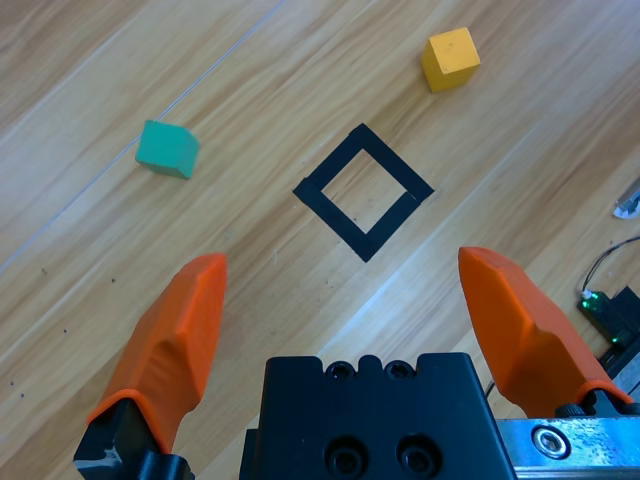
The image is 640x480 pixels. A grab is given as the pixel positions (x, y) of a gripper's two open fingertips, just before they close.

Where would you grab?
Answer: [[407, 47], [481, 91]]

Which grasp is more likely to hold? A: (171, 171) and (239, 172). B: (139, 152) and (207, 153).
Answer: B

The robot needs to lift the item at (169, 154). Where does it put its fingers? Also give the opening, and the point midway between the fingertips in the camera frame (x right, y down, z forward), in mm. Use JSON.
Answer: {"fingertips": [[142, 179], [205, 132]], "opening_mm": 77, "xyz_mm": [-144, -87, 390]}

